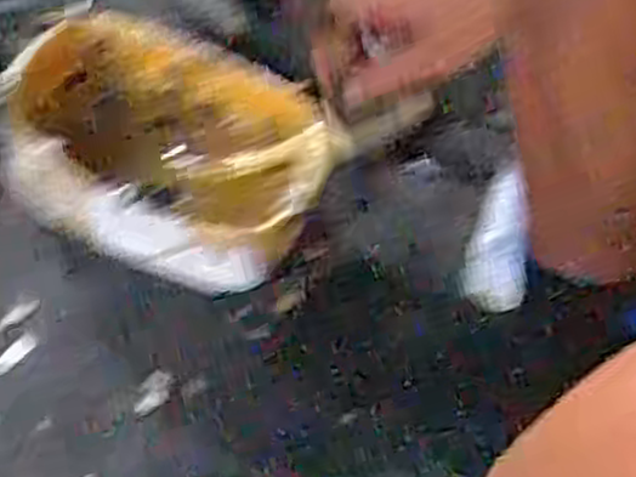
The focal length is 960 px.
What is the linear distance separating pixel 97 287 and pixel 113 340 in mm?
37

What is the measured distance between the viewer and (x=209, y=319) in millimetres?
597

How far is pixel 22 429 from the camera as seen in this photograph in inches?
21.79

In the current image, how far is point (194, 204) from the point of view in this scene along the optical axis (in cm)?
60.6

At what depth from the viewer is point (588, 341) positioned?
0.53m

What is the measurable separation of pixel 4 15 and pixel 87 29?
12.5 centimetres

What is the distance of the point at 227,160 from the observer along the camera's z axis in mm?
608

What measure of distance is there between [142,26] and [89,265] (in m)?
0.16

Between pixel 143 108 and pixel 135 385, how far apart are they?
0.18 meters

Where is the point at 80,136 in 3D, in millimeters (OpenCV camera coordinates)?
(-152, -65, 596)

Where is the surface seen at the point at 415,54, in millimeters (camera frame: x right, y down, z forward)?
(50, -99, 530)

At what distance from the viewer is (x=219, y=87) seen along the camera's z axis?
613 mm

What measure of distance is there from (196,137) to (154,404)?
0.17m

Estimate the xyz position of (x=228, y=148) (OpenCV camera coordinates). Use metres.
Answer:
(-0.058, -0.057, 0.609)

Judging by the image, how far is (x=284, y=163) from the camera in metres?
0.60

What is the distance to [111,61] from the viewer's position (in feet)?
1.99

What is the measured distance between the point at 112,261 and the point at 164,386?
8.6 centimetres

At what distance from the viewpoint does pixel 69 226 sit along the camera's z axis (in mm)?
587
